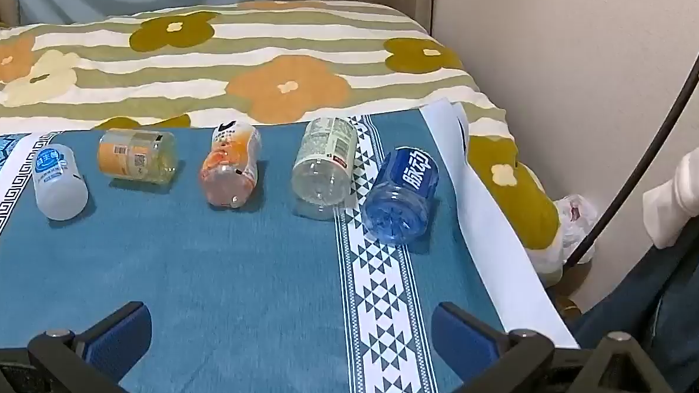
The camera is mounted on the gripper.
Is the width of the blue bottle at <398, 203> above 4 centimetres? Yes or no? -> yes
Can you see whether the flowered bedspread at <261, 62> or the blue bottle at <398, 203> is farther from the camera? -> The flowered bedspread is farther.
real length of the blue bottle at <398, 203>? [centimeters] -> Roughly 10.3 centimetres.
